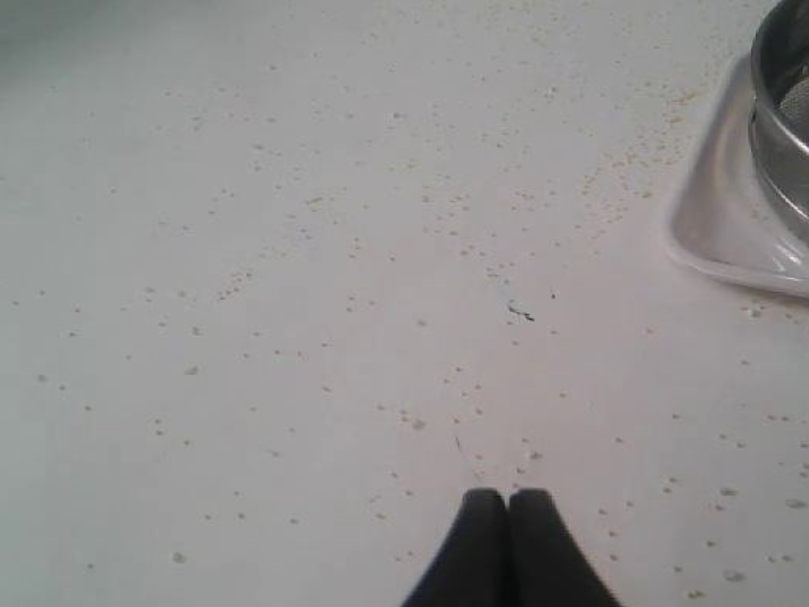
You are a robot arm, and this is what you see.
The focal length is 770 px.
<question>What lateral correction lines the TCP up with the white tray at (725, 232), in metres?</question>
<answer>0.101 m to the right.</answer>
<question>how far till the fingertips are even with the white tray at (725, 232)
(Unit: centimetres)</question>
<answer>23.8 cm.</answer>
